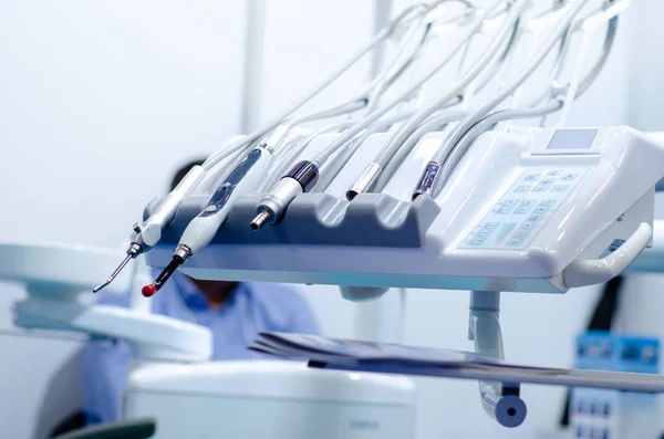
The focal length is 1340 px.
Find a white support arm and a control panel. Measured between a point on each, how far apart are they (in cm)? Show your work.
White support arm: pixel (493, 348), depth: about 161.5 cm
Control panel: pixel (524, 208), depth: about 139.9 cm
Difference across the image: about 16.8 cm
Depth difference = 161.5 - 139.9 = 21.6 cm
Straight-line distance = sqrt(difference across the image^2 + depth difference^2) = sqrt(16.8^2 + 21.6^2) = 27.4 cm
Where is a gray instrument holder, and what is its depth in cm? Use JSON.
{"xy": [315, 221], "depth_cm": 140.6}
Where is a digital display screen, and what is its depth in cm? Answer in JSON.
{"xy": [572, 139], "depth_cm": 148.0}
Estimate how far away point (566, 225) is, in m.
1.354
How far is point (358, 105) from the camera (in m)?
1.823
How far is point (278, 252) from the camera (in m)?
1.453
